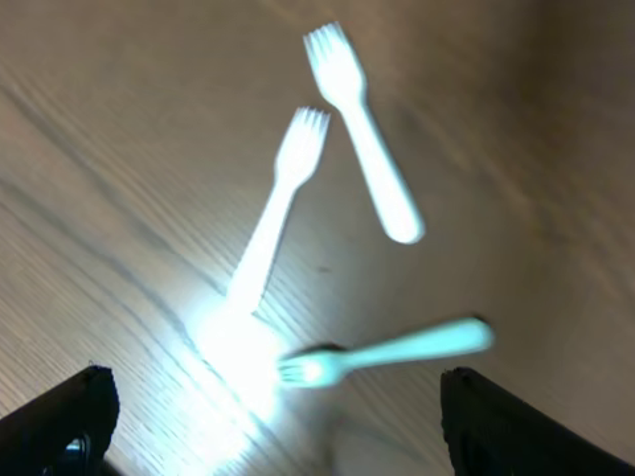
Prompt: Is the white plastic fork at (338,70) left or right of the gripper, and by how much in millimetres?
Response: 48 right

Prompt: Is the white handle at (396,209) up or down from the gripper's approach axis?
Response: down

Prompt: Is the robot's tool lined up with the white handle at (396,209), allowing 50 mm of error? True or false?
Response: false

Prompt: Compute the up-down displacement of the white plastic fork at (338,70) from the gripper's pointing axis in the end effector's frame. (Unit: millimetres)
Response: 45 up

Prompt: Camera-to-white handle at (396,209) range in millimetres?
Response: 311

